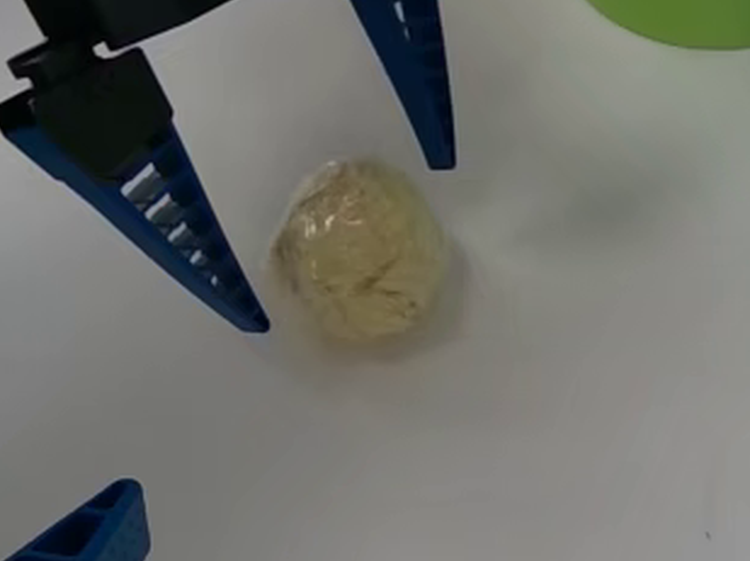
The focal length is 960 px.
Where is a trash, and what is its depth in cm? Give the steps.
Location: (365, 256)
Edges: (296, 302), (429, 210)
Size in pixels = sqrt((429 - 296)^2 + (302 - 210)^2) = 162 px
True size ≈ 5.9 cm
Depth = focal length * true size / size in pixels = 960 * 5.9 / 162 = 35.0 cm
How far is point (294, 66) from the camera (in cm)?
45.9
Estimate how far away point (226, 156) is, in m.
0.425
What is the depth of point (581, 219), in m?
0.402
